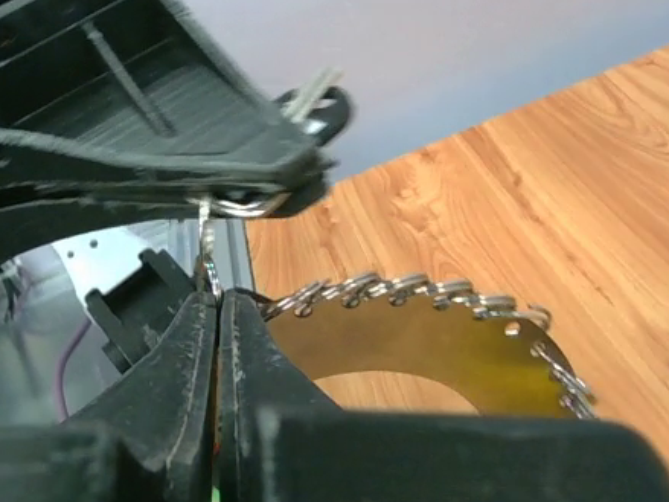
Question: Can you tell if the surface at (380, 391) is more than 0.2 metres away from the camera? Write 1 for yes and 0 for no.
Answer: 1

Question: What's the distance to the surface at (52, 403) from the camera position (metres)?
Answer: 0.587 metres

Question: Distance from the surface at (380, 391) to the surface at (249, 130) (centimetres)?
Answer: 37.0 centimetres

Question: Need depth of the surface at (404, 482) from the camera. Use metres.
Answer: 0.033 metres

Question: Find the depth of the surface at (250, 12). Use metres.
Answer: 0.641 metres

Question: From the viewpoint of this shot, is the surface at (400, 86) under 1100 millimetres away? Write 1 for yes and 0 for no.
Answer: 1

